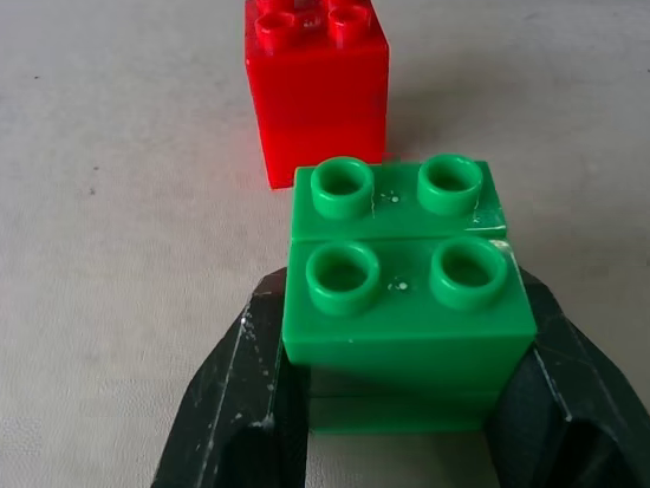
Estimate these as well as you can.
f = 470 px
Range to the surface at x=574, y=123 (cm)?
14.4 centimetres
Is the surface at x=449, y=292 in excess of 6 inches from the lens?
No
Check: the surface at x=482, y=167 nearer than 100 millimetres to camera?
Yes
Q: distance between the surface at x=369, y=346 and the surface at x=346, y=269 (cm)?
1.2 centimetres
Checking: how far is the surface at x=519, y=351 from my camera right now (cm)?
6.5 centimetres
